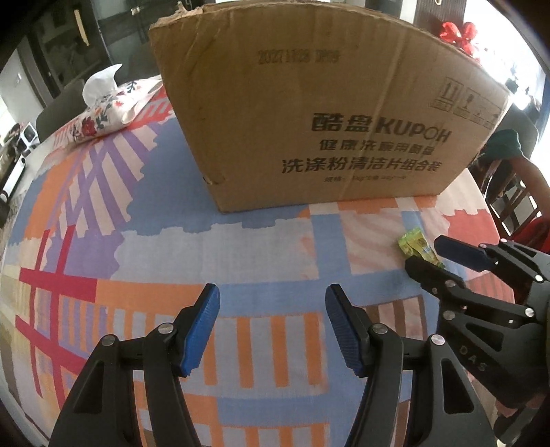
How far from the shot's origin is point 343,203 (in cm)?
17.4

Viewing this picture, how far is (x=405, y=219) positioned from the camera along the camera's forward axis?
6.52 inches

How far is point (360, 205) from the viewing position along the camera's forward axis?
173 millimetres

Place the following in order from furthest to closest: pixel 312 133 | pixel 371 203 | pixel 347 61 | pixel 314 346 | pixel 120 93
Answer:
1. pixel 120 93
2. pixel 371 203
3. pixel 314 346
4. pixel 312 133
5. pixel 347 61

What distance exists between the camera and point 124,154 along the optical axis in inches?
8.87

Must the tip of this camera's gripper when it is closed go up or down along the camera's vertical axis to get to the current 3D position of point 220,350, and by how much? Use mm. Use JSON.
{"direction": "down", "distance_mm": 46}

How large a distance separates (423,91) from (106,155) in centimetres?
36.9

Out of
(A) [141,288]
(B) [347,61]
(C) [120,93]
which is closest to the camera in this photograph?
(B) [347,61]

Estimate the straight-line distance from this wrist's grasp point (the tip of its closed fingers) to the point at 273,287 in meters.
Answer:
0.017

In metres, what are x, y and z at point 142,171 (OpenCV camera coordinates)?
(-0.151, -0.072, 0.205)

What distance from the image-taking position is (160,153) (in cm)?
21.7

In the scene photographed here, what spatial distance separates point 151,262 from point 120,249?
45mm

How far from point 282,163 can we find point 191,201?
0.100 m

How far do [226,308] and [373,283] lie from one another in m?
0.110

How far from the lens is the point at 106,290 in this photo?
0.146 m

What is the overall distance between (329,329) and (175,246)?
0.447ft

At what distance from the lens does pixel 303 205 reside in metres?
0.174

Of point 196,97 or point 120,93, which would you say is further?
point 120,93

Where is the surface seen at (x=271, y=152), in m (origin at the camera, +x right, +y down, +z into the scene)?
(0.000, -0.046, 0.113)

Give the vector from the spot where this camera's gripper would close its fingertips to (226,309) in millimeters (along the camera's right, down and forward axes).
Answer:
(-32, 19, 10)

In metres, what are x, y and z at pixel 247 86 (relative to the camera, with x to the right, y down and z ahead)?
(-0.010, -0.061, 0.072)

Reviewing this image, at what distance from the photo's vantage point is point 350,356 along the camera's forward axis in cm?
6.8

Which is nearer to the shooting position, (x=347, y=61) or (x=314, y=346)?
(x=347, y=61)

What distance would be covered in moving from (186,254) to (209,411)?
0.407ft

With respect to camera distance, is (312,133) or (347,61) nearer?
(347,61)

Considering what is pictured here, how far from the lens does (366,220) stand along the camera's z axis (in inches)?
6.57

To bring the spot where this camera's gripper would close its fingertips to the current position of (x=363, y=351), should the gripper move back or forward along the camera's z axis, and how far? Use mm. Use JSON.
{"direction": "back", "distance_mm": 69}
